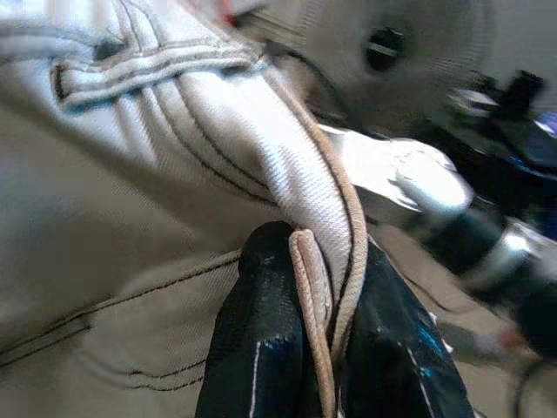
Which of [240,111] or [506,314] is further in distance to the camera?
[506,314]

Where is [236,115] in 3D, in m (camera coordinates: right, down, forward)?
(-0.010, -0.021, 0.076)

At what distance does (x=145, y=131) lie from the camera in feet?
0.27

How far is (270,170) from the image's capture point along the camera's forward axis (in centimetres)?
7.0

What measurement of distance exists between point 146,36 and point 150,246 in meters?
0.06

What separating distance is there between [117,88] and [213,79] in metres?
0.02

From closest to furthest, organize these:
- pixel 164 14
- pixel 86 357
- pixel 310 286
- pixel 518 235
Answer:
pixel 310 286 → pixel 164 14 → pixel 86 357 → pixel 518 235

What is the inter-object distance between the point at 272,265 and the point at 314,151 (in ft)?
0.08

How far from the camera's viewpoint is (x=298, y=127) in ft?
0.24

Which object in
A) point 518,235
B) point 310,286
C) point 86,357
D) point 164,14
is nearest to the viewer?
point 310,286

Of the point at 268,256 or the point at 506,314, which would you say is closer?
the point at 268,256

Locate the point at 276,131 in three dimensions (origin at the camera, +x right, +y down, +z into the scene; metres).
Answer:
(-0.001, -0.016, 0.072)

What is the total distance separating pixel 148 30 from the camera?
8.5 cm

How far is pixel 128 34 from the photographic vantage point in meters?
0.09

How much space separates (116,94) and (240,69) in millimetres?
30

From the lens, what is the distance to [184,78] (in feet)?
0.27

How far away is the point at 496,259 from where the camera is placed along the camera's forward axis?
0.754 ft

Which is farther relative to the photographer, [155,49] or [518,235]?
[518,235]

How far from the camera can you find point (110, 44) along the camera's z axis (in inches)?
3.32

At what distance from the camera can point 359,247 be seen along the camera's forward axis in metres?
0.07

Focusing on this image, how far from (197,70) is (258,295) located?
55 millimetres

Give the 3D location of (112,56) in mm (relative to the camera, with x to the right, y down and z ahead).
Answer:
(-40, -37, 83)

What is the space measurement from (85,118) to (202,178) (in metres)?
0.03
